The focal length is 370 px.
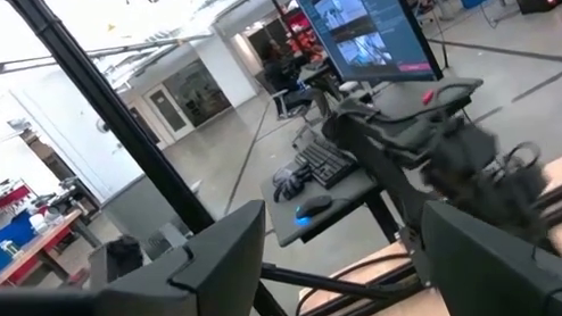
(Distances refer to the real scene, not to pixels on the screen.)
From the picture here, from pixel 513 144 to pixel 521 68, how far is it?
1.285m

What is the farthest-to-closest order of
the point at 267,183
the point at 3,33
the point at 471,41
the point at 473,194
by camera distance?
the point at 471,41
the point at 3,33
the point at 267,183
the point at 473,194

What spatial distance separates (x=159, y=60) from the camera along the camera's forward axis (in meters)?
5.223

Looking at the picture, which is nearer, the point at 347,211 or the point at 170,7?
the point at 347,211

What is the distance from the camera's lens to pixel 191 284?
0.203 feet

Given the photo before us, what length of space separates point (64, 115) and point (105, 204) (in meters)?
1.931

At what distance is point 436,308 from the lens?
674 millimetres

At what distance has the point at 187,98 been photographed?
5347 mm

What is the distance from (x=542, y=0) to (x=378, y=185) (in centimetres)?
444.2

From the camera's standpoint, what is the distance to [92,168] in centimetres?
392.4

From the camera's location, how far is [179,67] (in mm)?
5268

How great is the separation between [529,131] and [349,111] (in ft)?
7.852

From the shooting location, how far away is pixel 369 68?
4.120 ft

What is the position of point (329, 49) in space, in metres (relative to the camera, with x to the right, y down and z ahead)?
(0.198, -0.441, 1.476)

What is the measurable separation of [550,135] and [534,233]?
2368mm

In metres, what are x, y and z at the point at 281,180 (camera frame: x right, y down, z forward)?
(0.005, 0.085, 1.425)

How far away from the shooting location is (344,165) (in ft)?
4.007

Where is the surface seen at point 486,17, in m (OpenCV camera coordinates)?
(2.906, -1.988, 4.939)

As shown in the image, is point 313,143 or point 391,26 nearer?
point 391,26

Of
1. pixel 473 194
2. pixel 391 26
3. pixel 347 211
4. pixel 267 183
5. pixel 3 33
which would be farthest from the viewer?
pixel 3 33

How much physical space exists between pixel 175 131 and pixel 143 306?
18.281 feet

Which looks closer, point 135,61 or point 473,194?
point 473,194

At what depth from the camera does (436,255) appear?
0.093 metres
